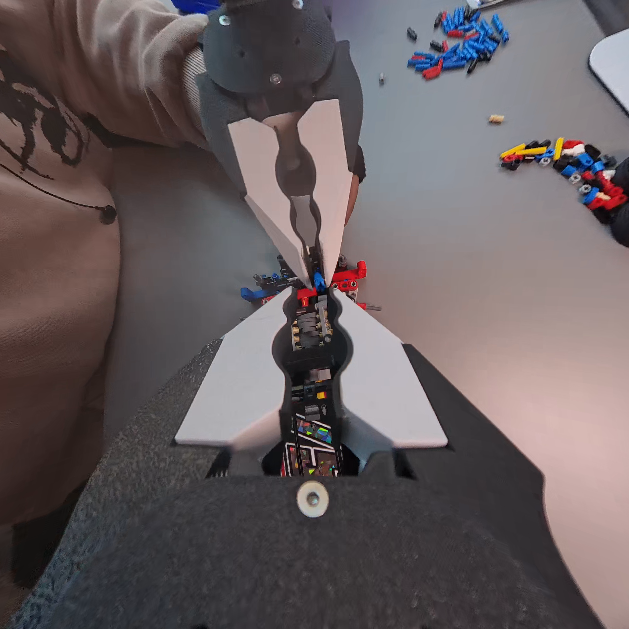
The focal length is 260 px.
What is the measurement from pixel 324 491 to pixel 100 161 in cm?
43.2

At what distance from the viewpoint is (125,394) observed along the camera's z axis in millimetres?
268

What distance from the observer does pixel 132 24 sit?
22.7 centimetres

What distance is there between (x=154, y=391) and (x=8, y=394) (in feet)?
0.324

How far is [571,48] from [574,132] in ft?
0.342

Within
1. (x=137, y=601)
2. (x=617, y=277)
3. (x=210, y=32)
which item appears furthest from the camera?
(x=617, y=277)

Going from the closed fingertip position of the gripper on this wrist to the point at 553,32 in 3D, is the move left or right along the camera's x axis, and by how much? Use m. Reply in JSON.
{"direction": "right", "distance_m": 0.257}

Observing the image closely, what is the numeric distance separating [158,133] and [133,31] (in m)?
0.080

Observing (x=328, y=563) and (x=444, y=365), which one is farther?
(x=444, y=365)

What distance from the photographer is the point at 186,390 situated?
2.98 inches

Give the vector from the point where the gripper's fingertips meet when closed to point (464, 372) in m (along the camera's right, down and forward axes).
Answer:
(0.128, 0.064, 0.073)

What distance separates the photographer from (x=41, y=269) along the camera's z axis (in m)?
0.222

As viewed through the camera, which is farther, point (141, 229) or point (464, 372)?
point (141, 229)

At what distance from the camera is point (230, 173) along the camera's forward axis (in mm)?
148

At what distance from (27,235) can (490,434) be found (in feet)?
1.083

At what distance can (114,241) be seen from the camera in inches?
11.63

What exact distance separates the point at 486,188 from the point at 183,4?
0.462 meters

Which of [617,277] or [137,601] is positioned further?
[617,277]

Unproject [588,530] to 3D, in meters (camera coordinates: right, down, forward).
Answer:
(0.196, 0.154, 0.189)

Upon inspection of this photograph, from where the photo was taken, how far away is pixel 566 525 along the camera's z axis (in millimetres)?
191

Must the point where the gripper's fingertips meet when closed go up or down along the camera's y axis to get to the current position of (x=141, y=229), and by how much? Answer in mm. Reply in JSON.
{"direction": "up", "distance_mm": 87}

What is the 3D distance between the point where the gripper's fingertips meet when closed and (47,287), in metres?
0.238

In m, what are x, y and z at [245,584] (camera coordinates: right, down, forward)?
(-0.011, 0.041, 0.040)

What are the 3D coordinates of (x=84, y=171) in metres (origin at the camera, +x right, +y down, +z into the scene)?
(-0.249, -0.154, 0.285)

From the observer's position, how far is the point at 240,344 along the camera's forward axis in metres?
0.093

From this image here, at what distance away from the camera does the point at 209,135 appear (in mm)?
148

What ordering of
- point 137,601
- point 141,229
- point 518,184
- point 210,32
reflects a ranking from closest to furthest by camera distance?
1. point 137,601
2. point 210,32
3. point 518,184
4. point 141,229
